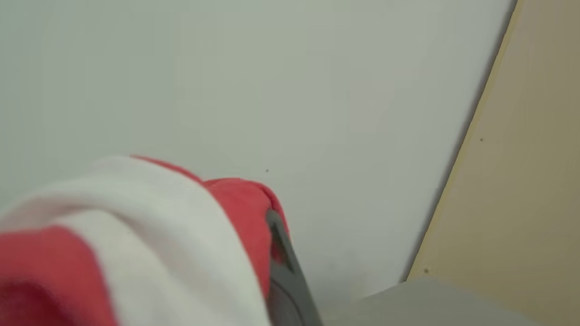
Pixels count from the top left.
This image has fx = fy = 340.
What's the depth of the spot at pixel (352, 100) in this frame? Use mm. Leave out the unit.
655

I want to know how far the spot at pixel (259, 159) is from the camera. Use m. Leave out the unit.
0.561

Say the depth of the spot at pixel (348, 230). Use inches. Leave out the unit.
29.8

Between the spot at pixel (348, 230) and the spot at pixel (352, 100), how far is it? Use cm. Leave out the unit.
28.9

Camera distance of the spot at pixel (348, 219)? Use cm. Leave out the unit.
74.5

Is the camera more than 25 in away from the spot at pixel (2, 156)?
No.

